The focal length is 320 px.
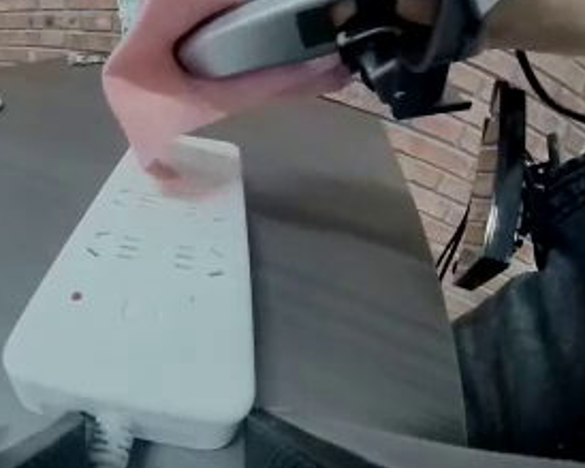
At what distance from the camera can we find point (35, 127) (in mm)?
269

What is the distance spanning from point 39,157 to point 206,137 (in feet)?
0.609

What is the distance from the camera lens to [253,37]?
0.463ft

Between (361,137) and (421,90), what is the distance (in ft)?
1.183

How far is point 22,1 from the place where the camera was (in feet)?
2.308

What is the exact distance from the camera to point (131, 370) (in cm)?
8.4

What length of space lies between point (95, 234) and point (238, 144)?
25.6 cm

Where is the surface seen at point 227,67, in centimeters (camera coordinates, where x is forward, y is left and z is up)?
(15.1, 2.8, 8.3)

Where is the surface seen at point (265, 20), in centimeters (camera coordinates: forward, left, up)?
(13.5, 0.6, 9.6)

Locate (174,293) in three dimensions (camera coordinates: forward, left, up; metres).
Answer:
(0.116, 0.044, -0.023)

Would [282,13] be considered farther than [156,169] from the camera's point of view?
No

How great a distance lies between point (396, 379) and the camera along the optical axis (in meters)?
0.161

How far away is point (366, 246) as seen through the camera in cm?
25.7

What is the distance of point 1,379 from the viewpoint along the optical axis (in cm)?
8.1

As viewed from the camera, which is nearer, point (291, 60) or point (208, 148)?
point (291, 60)

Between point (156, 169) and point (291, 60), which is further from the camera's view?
point (156, 169)

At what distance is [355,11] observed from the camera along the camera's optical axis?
0.476 ft

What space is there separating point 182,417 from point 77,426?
0.031 meters

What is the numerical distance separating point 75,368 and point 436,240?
987mm

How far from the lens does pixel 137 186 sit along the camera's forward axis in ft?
0.563

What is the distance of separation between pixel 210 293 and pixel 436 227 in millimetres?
913

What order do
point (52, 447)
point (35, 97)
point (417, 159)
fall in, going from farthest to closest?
point (417, 159), point (35, 97), point (52, 447)

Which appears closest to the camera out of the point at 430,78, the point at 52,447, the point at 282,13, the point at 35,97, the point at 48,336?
the point at 52,447
